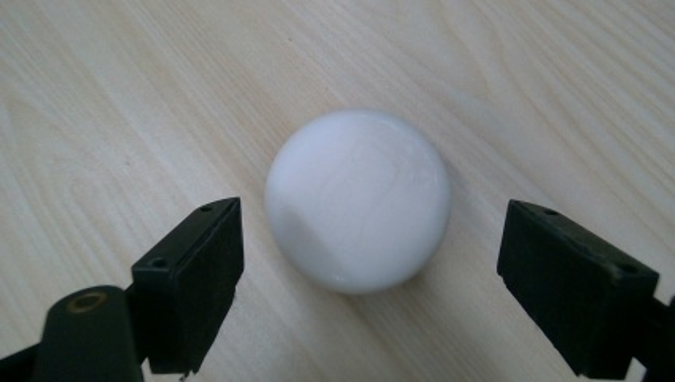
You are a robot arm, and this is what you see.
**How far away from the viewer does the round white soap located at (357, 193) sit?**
0.115 meters

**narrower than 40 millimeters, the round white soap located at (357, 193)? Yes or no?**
No

